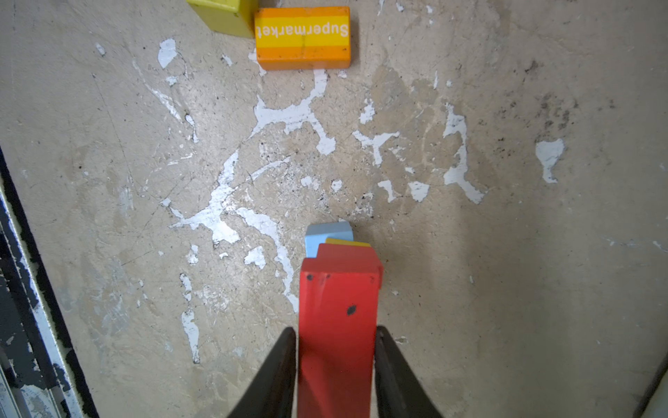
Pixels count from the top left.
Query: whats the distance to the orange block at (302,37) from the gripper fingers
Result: 15.7 centimetres
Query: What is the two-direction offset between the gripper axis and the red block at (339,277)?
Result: 0.3 centimetres right; 2.9 centimetres up
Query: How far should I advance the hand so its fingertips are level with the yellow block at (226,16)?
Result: 10.5 centimetres
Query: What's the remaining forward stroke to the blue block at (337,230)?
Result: 6.6 centimetres
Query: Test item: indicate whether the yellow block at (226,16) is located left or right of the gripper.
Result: left
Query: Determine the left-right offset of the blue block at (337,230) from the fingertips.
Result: 0.4 centimetres right
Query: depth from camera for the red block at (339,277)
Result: 8.4 centimetres
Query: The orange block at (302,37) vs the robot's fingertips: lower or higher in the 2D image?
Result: higher
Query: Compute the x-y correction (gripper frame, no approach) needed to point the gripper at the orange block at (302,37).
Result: 1.7 centimetres left; 11.0 centimetres up
